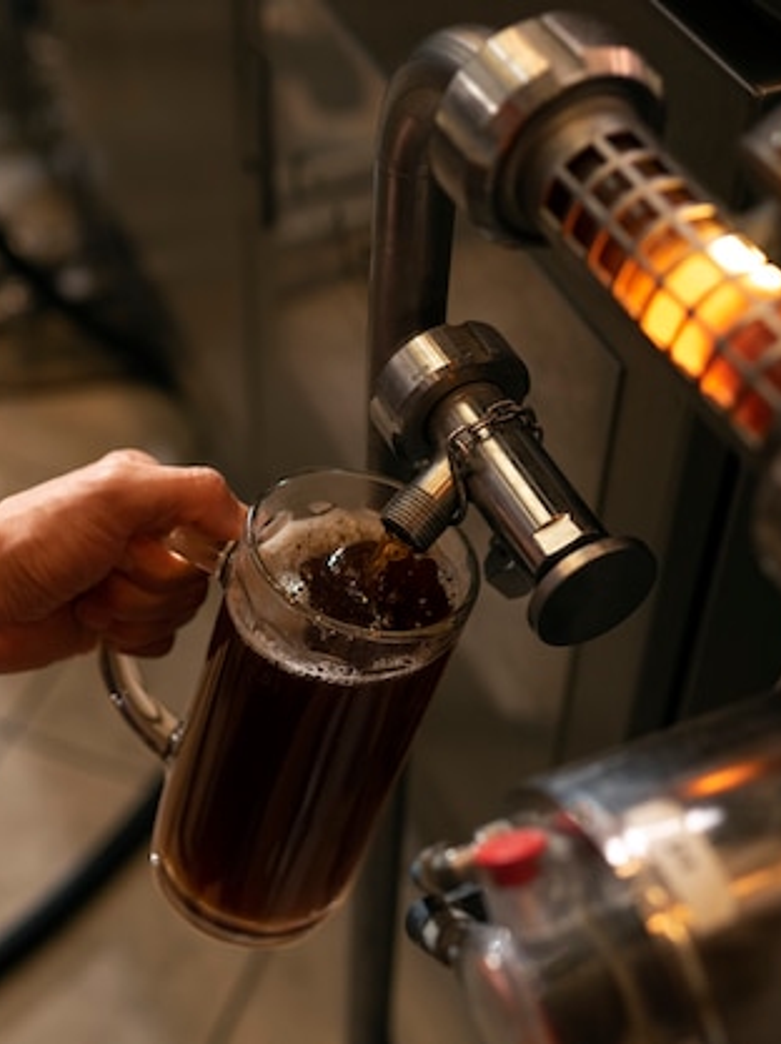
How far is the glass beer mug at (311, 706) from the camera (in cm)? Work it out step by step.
Opposite edges: (389, 479), (191, 924)
Physical size ≈ 19.9 cm
Size in pixels = √((389 - 191)² + (924 - 479)²) = 487 px
Focal length ≈ 1560 px
Distance from the camera = focal length × physical size / size in pixels = 1560 × 19.9 / 487 = 63.7 cm
